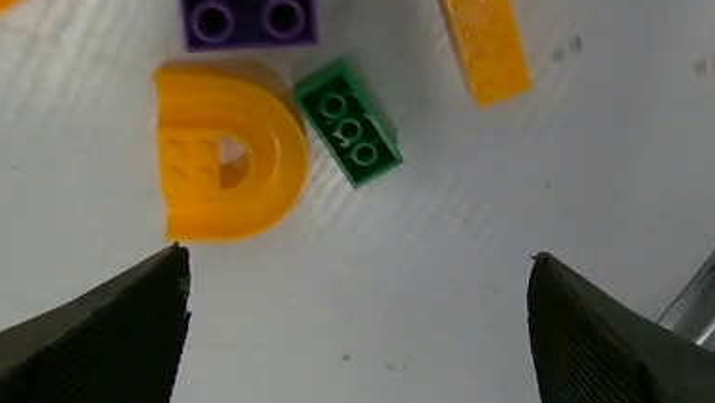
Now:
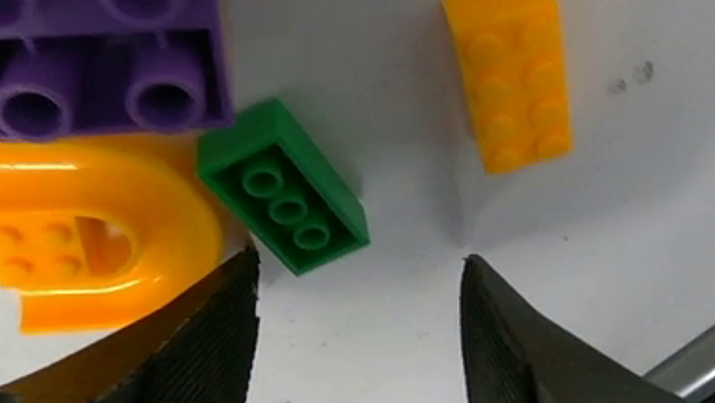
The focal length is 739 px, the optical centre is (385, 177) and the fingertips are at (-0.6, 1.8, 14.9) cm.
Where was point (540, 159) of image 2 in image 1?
[511, 96]
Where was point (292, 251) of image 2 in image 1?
[352, 165]
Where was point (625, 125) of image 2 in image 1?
[568, 82]
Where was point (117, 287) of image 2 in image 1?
[236, 197]
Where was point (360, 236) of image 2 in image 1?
[396, 155]
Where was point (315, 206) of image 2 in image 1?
[366, 127]
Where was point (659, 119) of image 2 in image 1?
[593, 81]
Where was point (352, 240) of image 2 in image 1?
[391, 158]
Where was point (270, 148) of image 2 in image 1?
[338, 79]
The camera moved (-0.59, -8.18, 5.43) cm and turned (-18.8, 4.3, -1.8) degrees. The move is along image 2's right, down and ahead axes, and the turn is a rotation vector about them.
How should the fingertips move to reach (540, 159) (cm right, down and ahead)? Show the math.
Match in image 1: (511, 96)
Lens distortion: small
With the camera's turn undone = (511, 96) rotated by (18.8, -4.3, 1.8) degrees = (470, -162)
Parallax in y = -162 − 159 = -321 px
Pixels from centre = -162 − 177 = -339 px
Depth = (focal length × move down − pixels from centre × move ahead) ÷ parallax = (739 × (-8.18) − (-339) × 5.43) ÷ (-321) = (-6045.02 − (-1840.77)) ÷ (-321) = -4204.25 ÷ (-321) = 13.1 cm
Right of the camera = (x − centre x) × depth ÷ focal length = (540 − 385) × 13.1 ÷ 739 = 2.7 cm
Down from the camera = (y − centre y) × depth ÷ focal length = (159 − 177) × 13.1 ÷ 739 = -0.3 cm
Offset = (right, down, depth) − fingertips = (2.7, -0.3, 13.1) − (-0.6, 1.8, 14.9) = (3.3, -2.1, -1.8) cm
Between the fingers? no
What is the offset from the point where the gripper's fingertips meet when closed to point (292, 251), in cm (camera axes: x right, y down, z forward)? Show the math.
Match in image 1: (352, 165)
Lens distortion: small
With the camera's turn undone = (352, 165) rotated by (18.8, -4.3, 1.8) degrees = (296, -91)
Parallax in y = -91 − 251 = -342 px
Pixels from centre = -91 − 177 = -268 px
Depth = (focal length × move down − pixels from centre × move ahead) ÷ parallax = (739 × (-8.18) − (-268) × 5.43) ÷ (-342) = (-6045.02 − (-1455.24)) ÷ (-342) = -4589.78 ÷ (-342) = 13.4 cm
Right of the camera = (x − centre x) × depth ÷ focal length = (292 − 385) × 13.4 ÷ 739 = -1.7 cm
Down from the camera = (y − centre y) × depth ÷ focal length = (251 − 177) × 13.4 ÷ 739 = 1.3 cm
Offset = (right, down, depth) − fingertips = (-1.7, 1.3, 13.4) − (-0.6, 1.8, 14.9) = (-1.1, -0.5, -1.5) cm
Between the fingers? maybe
